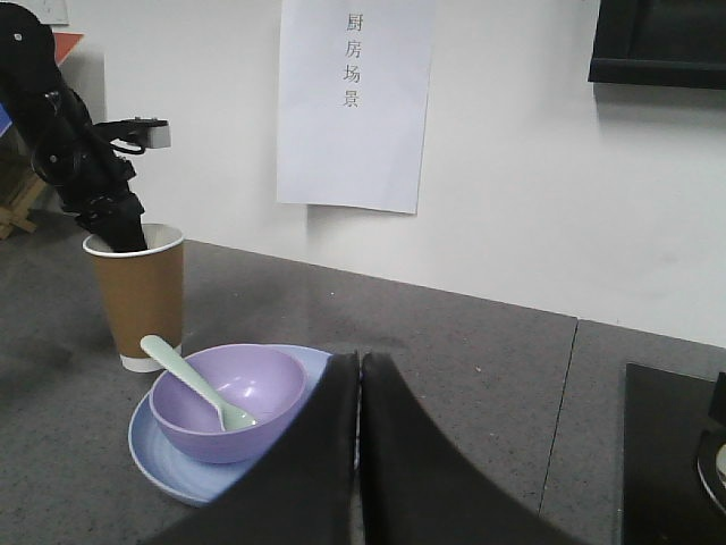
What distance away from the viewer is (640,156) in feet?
2.29

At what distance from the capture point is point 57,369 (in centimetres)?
61.5

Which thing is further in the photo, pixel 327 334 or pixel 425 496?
pixel 327 334

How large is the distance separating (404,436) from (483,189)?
72.8 cm

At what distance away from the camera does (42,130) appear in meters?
0.47

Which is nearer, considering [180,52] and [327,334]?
[327,334]

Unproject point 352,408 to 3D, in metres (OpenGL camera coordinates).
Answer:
(-0.003, -0.025, -0.092)

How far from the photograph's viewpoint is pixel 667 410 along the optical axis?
0.58m

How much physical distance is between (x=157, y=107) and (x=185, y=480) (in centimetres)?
68.6

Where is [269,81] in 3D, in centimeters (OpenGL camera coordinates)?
(-15.1, 26.0, -85.5)

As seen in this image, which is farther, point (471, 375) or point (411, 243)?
point (411, 243)

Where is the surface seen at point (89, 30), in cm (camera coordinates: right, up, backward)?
(-47.3, 37.6, -95.5)

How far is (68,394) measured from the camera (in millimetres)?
572

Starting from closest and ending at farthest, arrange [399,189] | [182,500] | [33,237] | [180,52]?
[182,500] < [399,189] < [180,52] < [33,237]

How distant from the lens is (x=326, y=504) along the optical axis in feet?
0.21

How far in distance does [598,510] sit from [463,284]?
42.2 cm

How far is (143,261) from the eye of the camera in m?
0.53

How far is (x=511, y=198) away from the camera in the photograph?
77.5 centimetres

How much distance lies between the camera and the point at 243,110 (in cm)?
88.9

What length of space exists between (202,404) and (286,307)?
251mm

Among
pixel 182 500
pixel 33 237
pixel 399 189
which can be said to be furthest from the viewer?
pixel 33 237

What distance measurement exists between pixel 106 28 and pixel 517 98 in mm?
687

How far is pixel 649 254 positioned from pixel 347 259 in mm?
429
